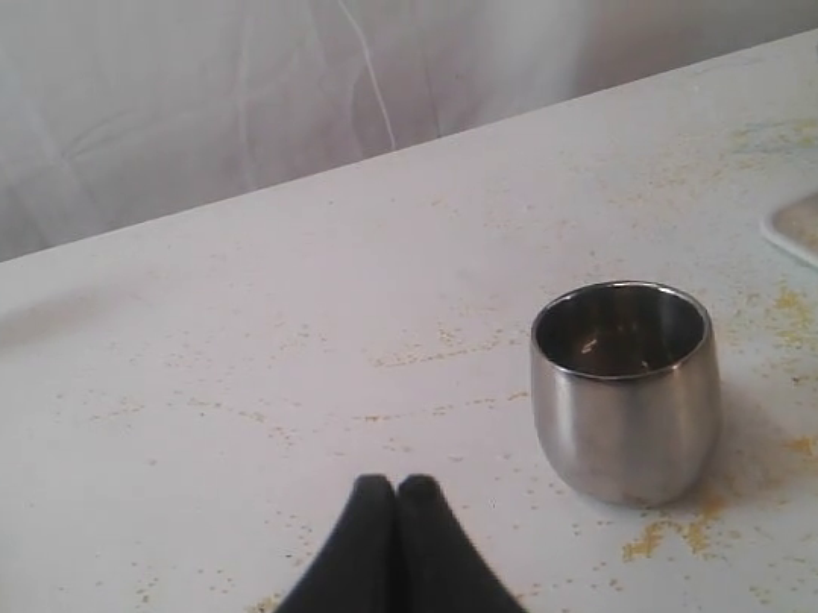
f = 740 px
**the small steel cup @ [624, 357], width**
7.0 cm.

**Need depth of the small steel cup @ [624, 357] from the camera.**
32.5 cm.

